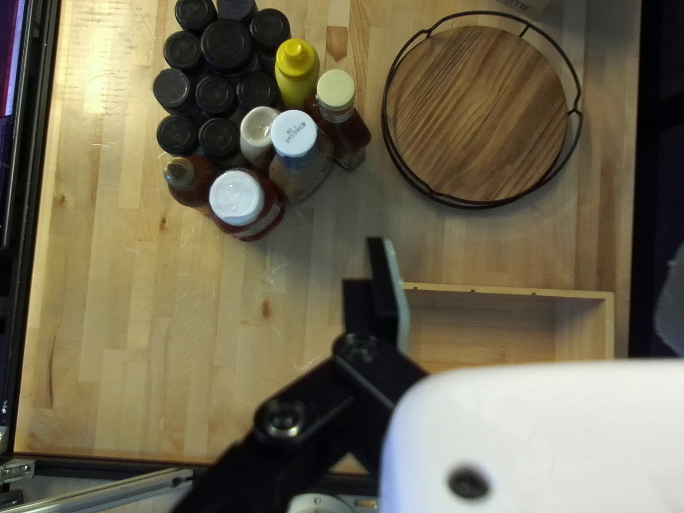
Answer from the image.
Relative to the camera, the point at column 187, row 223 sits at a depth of 63.9 centimetres.
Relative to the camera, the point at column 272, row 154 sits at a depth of 52.4 centimetres.
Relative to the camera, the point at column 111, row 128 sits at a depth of 64.2 centimetres.
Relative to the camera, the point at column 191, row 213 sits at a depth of 63.9 centimetres.
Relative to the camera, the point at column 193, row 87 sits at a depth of 54.0 centimetres.
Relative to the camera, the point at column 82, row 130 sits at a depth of 64.1 centimetres.
